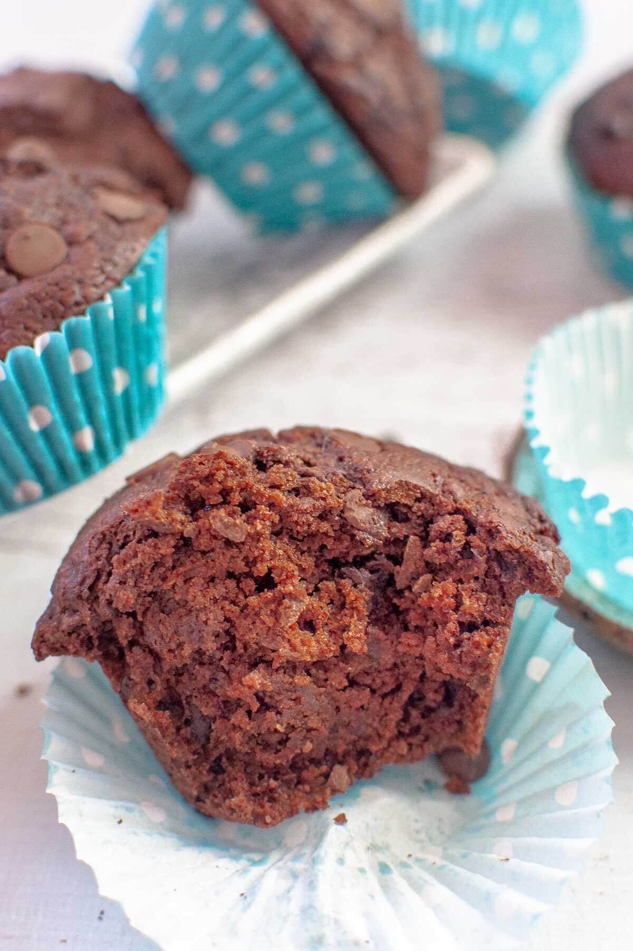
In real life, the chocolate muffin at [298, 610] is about 7.4 centimetres long.
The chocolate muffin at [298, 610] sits 18.9 centimetres from the camera.
